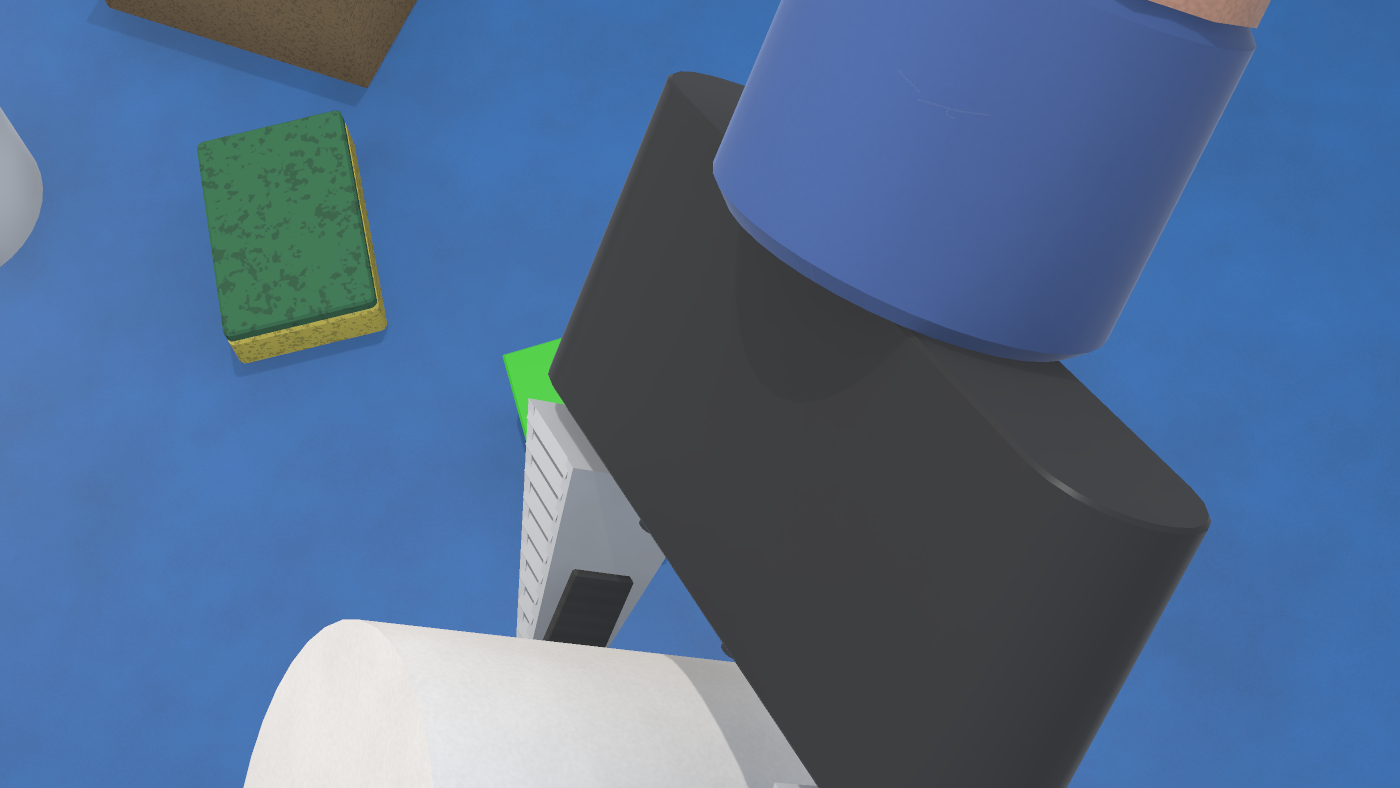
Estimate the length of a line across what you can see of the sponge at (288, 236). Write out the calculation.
Real size ≈ 6.0 cm
Edges: (212, 251), (368, 222)
Size in pixels = √((368 - 212)² + (251 - 222)²) = 159 px
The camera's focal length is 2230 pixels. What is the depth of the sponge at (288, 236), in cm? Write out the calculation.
Depth = focal length × real size / size in pixels = 2230 × 6.0 / 159 = 84.2 cm
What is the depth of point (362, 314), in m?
0.830
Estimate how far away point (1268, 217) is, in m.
0.833
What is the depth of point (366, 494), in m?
0.815
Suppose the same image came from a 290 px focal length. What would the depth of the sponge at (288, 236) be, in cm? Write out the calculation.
Depth = focal length × real size / size in pixels = 290 × 6.0 / 159 = 10.9 cm
